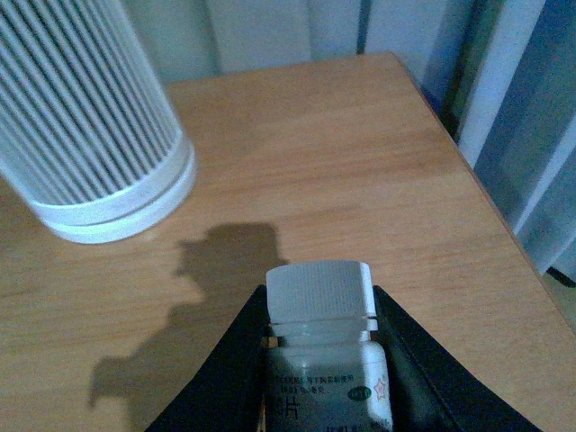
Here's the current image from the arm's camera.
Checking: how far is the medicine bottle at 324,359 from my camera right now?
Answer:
7.4 centimeters
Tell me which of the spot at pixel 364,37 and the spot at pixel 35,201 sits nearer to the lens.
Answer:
the spot at pixel 35,201
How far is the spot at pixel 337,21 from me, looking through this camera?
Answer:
32.1 centimeters
